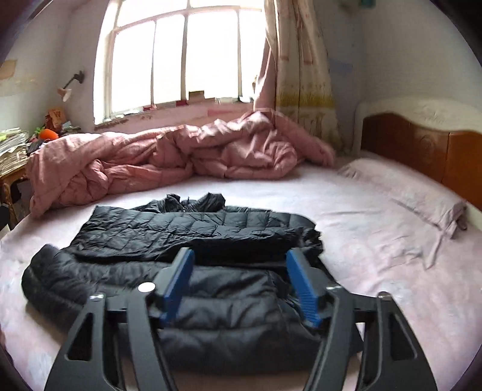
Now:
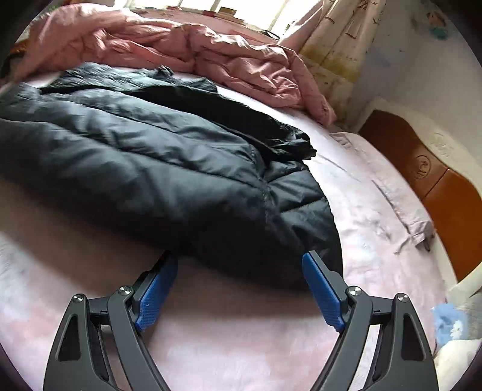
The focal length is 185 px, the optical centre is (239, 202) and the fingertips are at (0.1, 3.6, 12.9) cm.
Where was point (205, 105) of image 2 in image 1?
[225, 250]
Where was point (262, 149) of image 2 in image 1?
[279, 269]
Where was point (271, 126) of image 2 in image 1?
[281, 243]
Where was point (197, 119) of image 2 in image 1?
[223, 273]
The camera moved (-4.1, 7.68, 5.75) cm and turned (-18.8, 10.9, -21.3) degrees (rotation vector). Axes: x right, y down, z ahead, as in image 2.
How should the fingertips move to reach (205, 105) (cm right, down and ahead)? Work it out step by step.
Match in image 1: (225, 250)
Lens distortion: too large to triangulate
Depth ≈ 18.9 cm
Right of the camera ≈ -3.9 cm
Down from the camera ≈ -11.2 cm
Offset = (right, down, depth) - fingertips = (-3.9, -11.2, 18.9) - (0.1, 3.6, 12.9) = (-4.0, -14.8, 6.0) cm
Between the fingers? no
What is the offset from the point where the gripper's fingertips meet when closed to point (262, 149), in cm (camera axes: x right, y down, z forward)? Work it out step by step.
Match in image 1: (279, 269)
Lens distortion: too large to triangulate
Depth ≈ 19.4 cm
Right of the camera ≈ 2.5 cm
Down from the camera ≈ -5.8 cm
Offset = (right, down, depth) - fingertips = (2.5, -5.8, 19.4) - (0.1, 3.6, 12.9) = (2.4, -9.4, 6.5) cm
Between the fingers? no
